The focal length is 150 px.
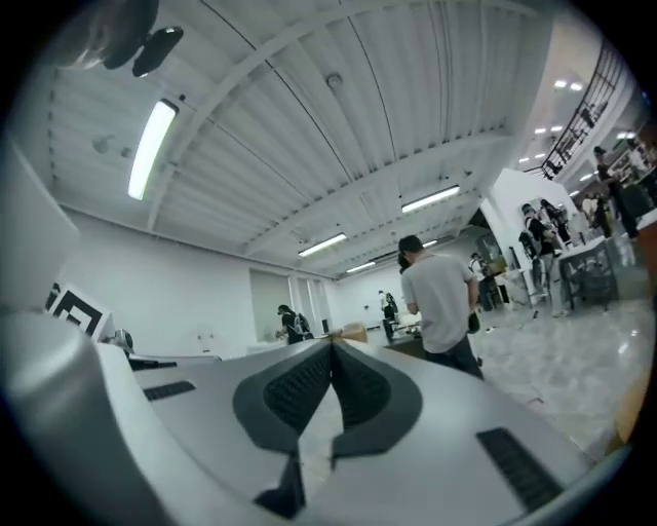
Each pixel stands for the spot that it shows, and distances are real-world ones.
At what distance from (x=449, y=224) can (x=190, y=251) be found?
6.61 metres

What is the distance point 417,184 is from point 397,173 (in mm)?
877

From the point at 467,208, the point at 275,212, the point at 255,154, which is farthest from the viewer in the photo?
the point at 467,208

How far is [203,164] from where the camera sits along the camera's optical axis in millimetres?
1286

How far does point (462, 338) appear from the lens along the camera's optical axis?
0.78 meters

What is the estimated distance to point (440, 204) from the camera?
3123mm

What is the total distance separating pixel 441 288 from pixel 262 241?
296.2 cm

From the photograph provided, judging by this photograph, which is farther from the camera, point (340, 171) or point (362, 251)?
point (362, 251)

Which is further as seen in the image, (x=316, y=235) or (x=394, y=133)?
(x=316, y=235)

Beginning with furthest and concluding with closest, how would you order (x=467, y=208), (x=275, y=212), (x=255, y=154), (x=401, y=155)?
(x=467, y=208) → (x=275, y=212) → (x=401, y=155) → (x=255, y=154)

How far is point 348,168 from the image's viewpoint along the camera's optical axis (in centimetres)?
195.4

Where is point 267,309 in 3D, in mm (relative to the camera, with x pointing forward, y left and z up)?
(3487, 1550, -1116)

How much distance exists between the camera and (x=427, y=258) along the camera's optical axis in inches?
38.01

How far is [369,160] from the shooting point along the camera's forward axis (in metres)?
1.87

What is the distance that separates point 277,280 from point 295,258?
32.56 inches

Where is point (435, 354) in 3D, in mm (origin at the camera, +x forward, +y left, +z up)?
(835, -693, -612)

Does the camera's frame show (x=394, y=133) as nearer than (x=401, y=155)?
Yes

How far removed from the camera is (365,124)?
4.490ft

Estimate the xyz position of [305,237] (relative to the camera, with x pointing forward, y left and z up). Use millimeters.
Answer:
(3488, 608, 582)

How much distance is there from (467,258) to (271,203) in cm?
552.0

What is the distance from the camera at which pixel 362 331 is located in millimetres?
4201

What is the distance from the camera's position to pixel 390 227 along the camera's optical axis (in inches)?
145.29

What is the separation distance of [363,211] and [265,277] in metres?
2.86
